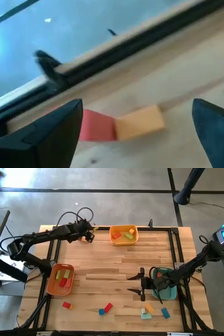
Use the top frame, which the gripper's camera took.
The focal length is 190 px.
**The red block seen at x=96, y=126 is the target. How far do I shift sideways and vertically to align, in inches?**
Move 1.5 inches to the left and 2.3 inches down to align with the red block seen at x=96, y=126.

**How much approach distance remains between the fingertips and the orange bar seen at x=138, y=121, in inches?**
Something like 4.3 inches.

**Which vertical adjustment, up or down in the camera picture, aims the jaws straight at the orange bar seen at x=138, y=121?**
Move the hand down.

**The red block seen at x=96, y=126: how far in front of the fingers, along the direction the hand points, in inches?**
2.6 inches or so.

